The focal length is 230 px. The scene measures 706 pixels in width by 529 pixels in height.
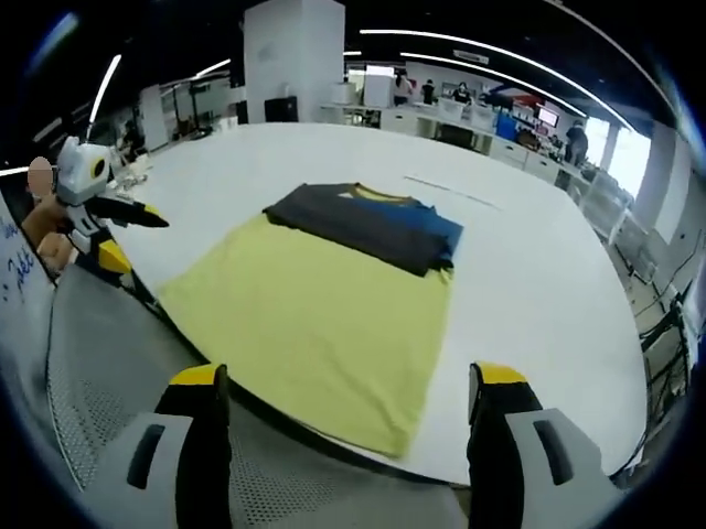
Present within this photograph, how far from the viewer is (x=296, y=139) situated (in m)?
0.860

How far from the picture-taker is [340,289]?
0.948 feet

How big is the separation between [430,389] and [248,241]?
0.330 meters

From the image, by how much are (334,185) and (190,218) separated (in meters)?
0.332

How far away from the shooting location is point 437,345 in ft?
0.760

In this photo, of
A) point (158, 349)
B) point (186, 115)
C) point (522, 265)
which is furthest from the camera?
point (186, 115)

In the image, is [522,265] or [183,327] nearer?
[183,327]

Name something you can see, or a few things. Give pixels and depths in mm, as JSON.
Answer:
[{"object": "yellow-green rectangular cloth template", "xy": [316, 314], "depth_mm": 260}]

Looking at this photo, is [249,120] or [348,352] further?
[249,120]

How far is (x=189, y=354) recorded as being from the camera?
22.1cm

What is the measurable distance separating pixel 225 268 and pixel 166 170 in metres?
0.861

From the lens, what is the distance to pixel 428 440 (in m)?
0.158

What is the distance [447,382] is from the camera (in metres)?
0.200

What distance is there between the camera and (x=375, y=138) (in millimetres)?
879

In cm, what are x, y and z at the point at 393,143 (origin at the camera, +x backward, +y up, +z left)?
(-82.7, 48.4, -17.7)

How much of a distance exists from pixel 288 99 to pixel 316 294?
280.7 centimetres

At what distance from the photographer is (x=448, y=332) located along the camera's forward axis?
0.245 m

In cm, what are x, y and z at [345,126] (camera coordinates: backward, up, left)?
(-107.4, 73.4, 1.5)
